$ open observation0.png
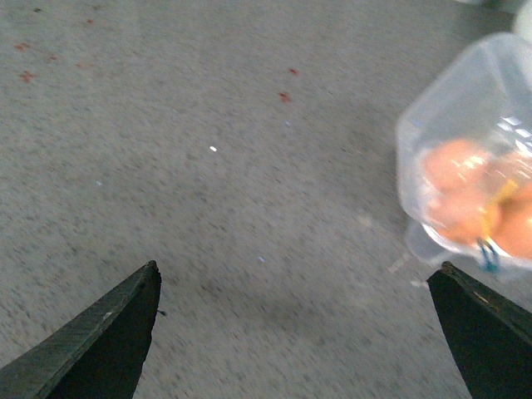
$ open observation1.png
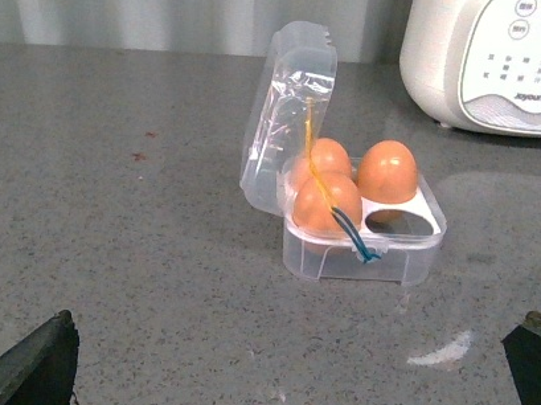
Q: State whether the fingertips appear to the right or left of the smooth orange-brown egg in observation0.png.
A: left
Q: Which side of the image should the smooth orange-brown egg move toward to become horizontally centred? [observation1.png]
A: left
